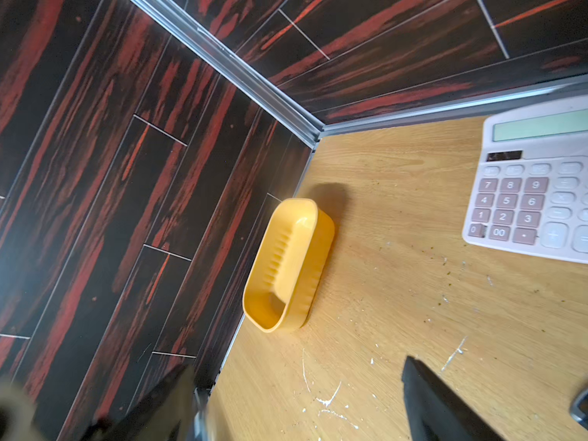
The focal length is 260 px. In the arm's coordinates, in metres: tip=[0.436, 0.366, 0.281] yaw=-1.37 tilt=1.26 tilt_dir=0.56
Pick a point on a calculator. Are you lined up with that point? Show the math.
Calculator: pixel (553, 176)
Spot straight below the gripper: (507, 413)
Gap right in the image ≈ 0.123 m
Gap up in the image ≈ 0.181 m
Image right, in the arm's axes = (cos(yaw), sin(yaw)) = (cos(-1.37), sin(-1.37)) = (0.199, -0.980)
Image up, in the arm's axes = (-sin(yaw), cos(yaw)) = (0.980, 0.199)
Move = gap right * image right + gap up * image up = 0.123 * (0.199, -0.980) + 0.181 * (0.980, 0.199) = (0.202, -0.085) m
New position = tip + move = (0.436, 0.366) + (0.202, -0.085) = (0.638, 0.281) m
Length of the move = sqrt(0.202^2 + (-0.085)^2) = 0.219 m
Lined up (within 0.02 m)? 0.219 >= 0.02, so no
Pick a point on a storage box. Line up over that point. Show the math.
Storage box: pixel (261, 316)
Spot straight below the gripper: (507, 413)
Gap right in the image ≈ -0.342 m
Gap up in the image ≈ 0.160 m
Image right, in the arm's axes = (cos(yaw), sin(yaw)) = (cos(-1.37), sin(-1.37)) = (0.199, -0.980)
Image up, in the arm's axes = (-sin(yaw), cos(yaw)) = (0.980, 0.199)
Move = gap right * image right + gap up * image up = -0.342 * (0.199, -0.980) + 0.160 * (0.980, 0.199) = (0.089, 0.367) m
New position = tip + move = (0.436, 0.366) + (0.089, 0.367) = (0.525, 0.733) m
Length of the move = sqrt(0.089^2 + 0.367^2) = 0.378 m
Already lined up (within 0.02 m)? 0.378 >= 0.02, so no
